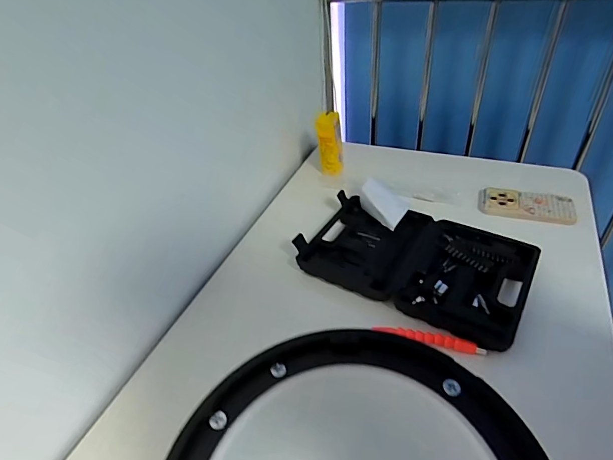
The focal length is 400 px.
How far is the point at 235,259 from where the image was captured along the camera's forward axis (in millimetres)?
658

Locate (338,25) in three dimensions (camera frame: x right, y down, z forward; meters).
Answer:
(0.079, -0.498, 0.962)

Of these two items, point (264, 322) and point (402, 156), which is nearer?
point (264, 322)

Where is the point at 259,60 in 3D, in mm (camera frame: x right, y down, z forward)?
(-101, -358, 839)

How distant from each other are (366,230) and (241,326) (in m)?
0.283

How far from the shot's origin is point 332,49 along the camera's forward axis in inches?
40.09

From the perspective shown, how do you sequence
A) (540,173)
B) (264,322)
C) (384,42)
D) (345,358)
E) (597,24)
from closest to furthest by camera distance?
(345,358), (264,322), (597,24), (540,173), (384,42)

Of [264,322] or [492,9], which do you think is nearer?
[264,322]

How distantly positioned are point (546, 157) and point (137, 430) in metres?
1.024

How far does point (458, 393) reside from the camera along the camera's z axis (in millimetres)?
154

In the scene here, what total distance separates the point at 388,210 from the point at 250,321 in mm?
318

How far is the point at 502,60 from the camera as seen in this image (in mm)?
884

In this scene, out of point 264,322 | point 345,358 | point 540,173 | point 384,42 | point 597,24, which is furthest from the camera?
point 384,42

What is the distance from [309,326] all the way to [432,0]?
70.8cm

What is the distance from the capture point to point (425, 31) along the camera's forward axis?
92.6cm

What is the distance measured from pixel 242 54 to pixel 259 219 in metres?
0.350

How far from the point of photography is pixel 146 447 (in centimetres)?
46.6

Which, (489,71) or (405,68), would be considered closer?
(489,71)

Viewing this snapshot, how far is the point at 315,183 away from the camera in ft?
2.779

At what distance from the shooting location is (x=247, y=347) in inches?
22.66

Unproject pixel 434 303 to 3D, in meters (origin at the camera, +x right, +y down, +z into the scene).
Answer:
(0.186, 0.106, 0.571)

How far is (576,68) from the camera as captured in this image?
821mm

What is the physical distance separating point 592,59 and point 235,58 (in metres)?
0.732
